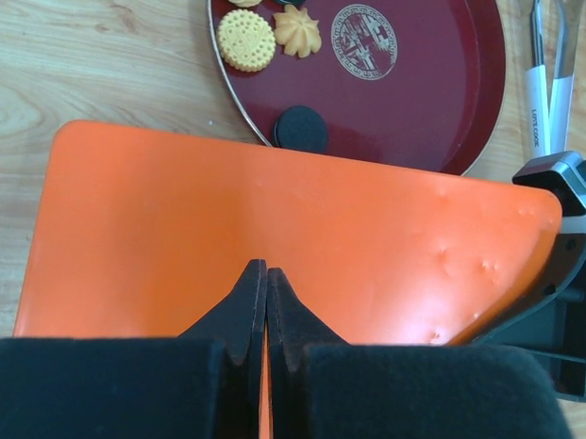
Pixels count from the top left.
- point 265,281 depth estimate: 12.4 centimetres.
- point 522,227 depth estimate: 25.6 centimetres.
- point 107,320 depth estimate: 17.1 centimetres.
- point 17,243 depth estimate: 25.9 centimetres.
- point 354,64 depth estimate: 37.2 centimetres.
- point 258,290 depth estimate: 11.3 centimetres.
